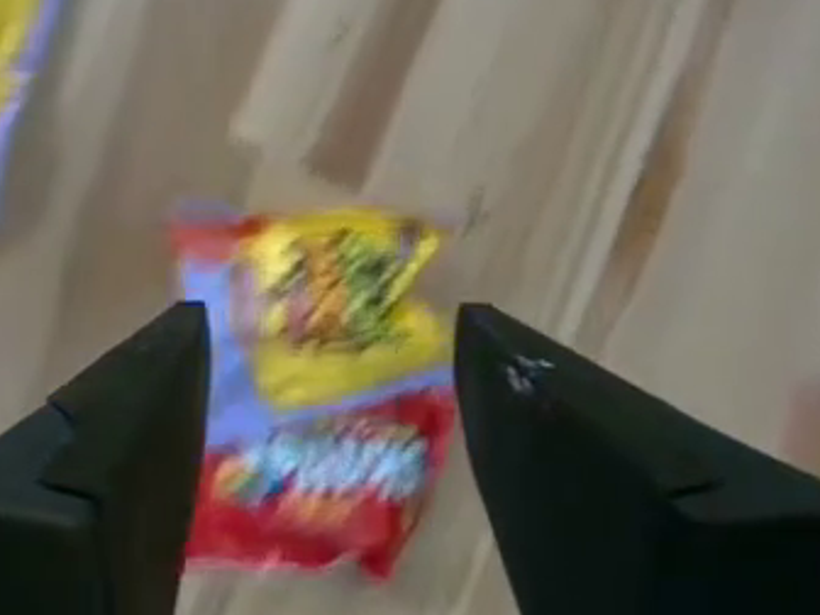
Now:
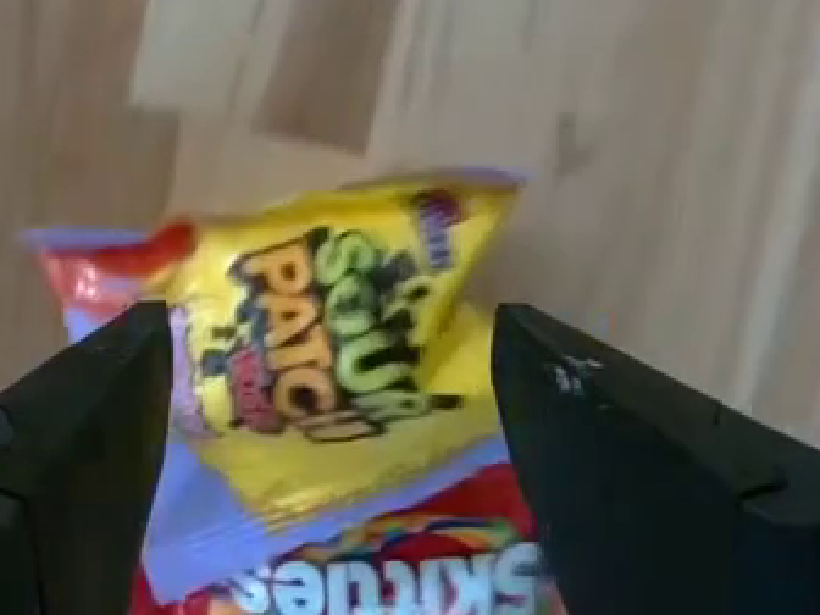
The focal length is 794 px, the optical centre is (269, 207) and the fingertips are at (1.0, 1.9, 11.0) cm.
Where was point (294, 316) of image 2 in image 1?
[327, 274]
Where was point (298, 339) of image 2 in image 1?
[328, 288]
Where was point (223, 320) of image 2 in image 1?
[282, 271]
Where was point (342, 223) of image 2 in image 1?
[358, 227]
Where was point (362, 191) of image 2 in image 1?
[367, 213]
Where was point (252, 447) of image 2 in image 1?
[281, 355]
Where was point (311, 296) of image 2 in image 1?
[338, 264]
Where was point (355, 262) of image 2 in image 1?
[365, 248]
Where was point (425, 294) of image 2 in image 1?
[400, 272]
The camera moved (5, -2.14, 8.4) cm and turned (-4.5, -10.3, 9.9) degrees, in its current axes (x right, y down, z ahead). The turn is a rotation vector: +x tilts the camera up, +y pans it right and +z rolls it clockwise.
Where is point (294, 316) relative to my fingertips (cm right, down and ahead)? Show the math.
Same point in image 1: (327, 274)
Lens distortion: small
With the camera's turn undone = (327, 274) rotated by (4.5, 10.3, -9.9) degrees = (479, 189)
Shift in x = 479 - 294 = 185 px
Pixels from centre = 479 - 269 = 210 px
Depth = (focal length * move right - pixels from centre * move ahead) / shift = (794 * 5 - 210 * 8.4) / 185 = (3970 - 1764) / 185 = 2206 / 185 = 11.9 cm
Right of the camera = (x - centre x) * depth / focal length = (294 - 269) * 11.9 / 794 = 0.4 cm
Down from the camera = (y - centre y) * depth / focal length = (316 - 207) * 11.9 / 794 = 1.6 cm
Offset = (right, down, depth) - fingertips = (0.4, 1.6, 11.9) - (1.0, 1.9, 11.0) = (-0.6, -0.3, 0.9) cm
If I closed now, would that point be between the fingertips? maybe
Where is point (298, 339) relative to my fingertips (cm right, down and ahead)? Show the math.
Same point in image 1: (328, 288)
Lens distortion: small
With the camera's turn undone = (328, 288) rotated by (4.5, 10.3, -9.9) degrees = (482, 203)
Shift in x = 482 - 298 = 184 px
Pixels from centre = 482 - 269 = 213 px
Depth = (focal length * move right - pixels from centre * move ahead) / shift = (794 * 5 - 213 * 8.4) / 184 = (3970 - 1789.2) / 184 = 2180.8 / 184 = 11.9 cm
Right of the camera = (x - centre x) * depth / focal length = (298 - 269) * 11.9 / 794 = 0.4 cm
Down from the camera = (y - centre y) * depth / focal length = (339 - 207) * 11.9 / 794 = 2.0 cm
Offset = (right, down, depth) - fingertips = (0.4, 2.0, 11.9) - (1.0, 1.9, 11.0) = (-0.6, 0.1, 0.9) cm
If I closed now, would that point be between the fingertips? maybe
